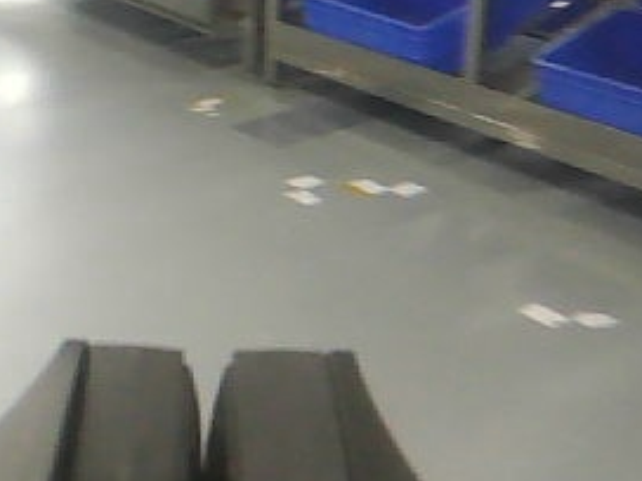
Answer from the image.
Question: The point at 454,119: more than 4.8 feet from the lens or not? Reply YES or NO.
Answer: YES.

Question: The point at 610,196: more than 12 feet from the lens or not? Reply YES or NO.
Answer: NO.

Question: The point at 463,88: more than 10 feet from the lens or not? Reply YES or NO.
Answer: NO.

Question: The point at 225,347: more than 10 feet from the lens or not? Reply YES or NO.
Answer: NO.

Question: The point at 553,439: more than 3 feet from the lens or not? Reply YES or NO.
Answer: YES.

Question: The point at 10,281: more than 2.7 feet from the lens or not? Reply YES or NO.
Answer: YES.

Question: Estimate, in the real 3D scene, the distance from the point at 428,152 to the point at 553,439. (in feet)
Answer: 3.5

